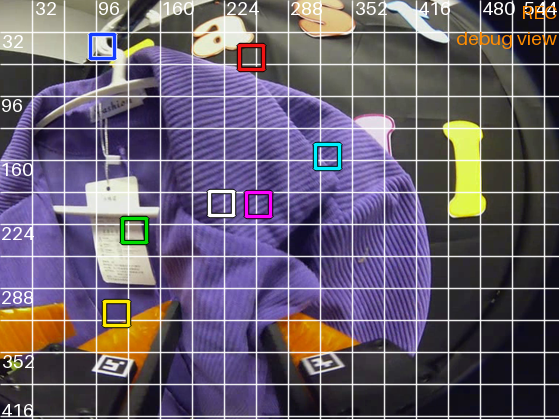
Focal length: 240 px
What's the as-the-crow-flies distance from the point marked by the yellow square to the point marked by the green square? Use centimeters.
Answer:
9.2 centimeters
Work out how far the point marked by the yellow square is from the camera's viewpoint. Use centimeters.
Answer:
14.1 centimeters
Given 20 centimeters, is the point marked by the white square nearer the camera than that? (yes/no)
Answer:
yes
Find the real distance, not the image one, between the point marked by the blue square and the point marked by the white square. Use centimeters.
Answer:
17.8 centimeters
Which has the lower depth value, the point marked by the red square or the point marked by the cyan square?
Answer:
the point marked by the cyan square
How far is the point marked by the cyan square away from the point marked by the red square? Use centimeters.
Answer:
68.5 centimeters
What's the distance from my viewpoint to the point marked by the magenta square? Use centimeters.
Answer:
10.1 centimeters
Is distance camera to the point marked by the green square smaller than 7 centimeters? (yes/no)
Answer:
no
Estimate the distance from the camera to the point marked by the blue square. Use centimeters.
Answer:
9.8 centimeters
